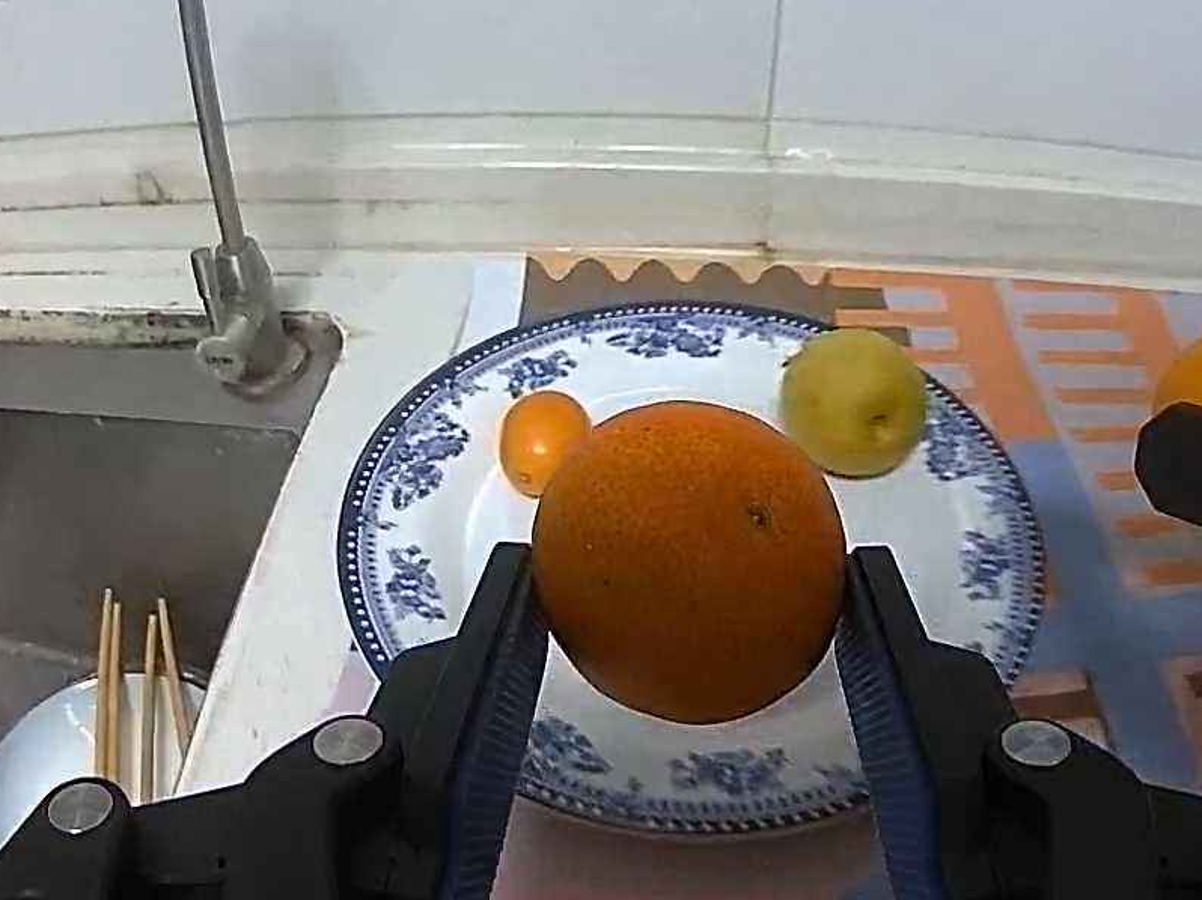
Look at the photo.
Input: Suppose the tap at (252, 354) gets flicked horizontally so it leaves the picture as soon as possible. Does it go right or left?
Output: left
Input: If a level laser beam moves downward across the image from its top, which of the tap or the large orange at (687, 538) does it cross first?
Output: the tap
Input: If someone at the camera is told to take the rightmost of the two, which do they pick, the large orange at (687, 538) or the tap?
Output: the large orange
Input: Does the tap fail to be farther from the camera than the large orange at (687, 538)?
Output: no
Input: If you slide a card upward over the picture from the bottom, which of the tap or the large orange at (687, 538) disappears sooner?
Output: the large orange
